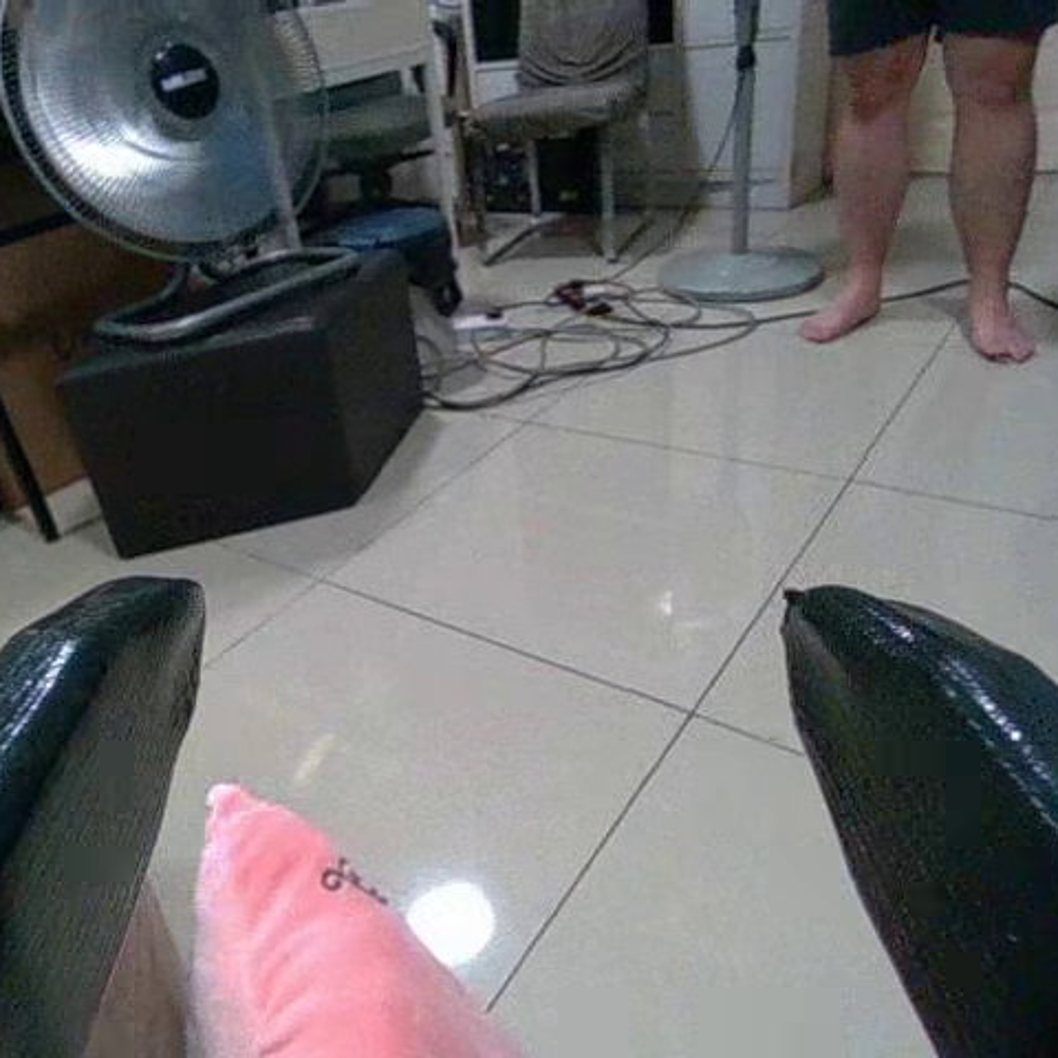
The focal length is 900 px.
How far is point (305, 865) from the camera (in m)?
0.411
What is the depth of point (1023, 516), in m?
1.110
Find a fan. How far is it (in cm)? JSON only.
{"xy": [168, 120], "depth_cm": 120.3}
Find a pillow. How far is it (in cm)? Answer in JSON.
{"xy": [311, 970], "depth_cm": 37.0}
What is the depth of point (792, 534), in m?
1.148
